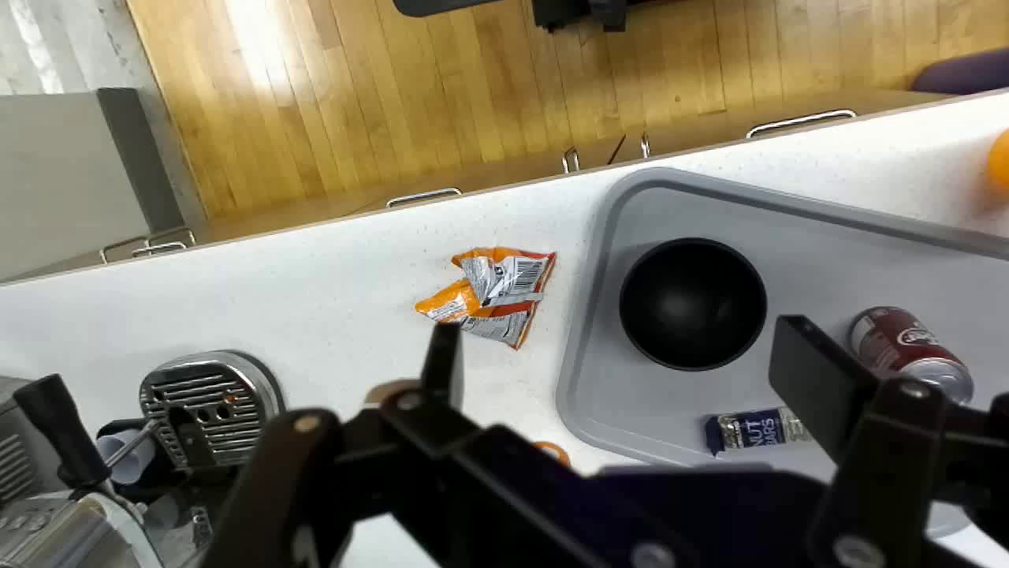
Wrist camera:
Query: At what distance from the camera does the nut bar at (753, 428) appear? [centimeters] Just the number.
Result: 57
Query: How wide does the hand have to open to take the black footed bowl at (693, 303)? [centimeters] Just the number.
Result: 12
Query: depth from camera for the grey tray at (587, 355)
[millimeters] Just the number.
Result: 605
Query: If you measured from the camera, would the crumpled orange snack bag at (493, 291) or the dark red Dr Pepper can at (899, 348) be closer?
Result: dark red Dr Pepper can
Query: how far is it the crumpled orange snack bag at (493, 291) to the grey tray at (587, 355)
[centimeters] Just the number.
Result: 13
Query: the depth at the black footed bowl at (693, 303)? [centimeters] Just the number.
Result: 55
